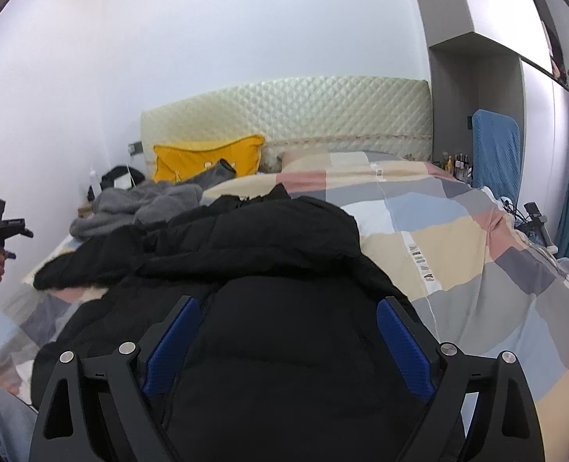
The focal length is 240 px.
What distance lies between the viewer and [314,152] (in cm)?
113.4

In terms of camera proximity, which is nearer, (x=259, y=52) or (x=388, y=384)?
(x=388, y=384)

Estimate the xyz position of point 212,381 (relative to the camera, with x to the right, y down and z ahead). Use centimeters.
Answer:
(-6.6, 13.8, 18.3)

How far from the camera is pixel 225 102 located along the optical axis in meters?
1.152

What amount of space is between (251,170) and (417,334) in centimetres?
110.1

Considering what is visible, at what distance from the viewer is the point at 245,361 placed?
20.6cm

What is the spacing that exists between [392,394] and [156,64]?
1.810m

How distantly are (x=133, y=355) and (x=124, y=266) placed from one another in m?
0.492

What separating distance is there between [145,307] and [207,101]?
120.5 centimetres

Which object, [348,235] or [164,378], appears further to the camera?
[348,235]

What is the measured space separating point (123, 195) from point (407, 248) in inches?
39.23

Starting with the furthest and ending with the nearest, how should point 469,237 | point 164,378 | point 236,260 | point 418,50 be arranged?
1. point 418,50
2. point 469,237
3. point 236,260
4. point 164,378

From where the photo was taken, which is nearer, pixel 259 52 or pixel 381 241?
pixel 381 241

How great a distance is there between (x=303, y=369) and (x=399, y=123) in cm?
130.1

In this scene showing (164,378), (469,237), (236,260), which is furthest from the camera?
(469,237)

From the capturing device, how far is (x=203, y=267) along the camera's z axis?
0.372 metres

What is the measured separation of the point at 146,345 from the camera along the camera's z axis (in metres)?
0.073

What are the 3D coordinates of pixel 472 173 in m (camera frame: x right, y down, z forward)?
(1.158, -0.356, 1.122)

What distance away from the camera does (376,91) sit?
1052 millimetres

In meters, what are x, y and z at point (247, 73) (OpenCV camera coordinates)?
(-0.211, -0.886, 1.138)

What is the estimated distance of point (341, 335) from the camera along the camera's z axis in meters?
0.262

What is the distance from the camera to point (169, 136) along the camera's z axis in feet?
4.027

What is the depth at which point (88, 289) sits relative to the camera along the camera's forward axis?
16.70 inches
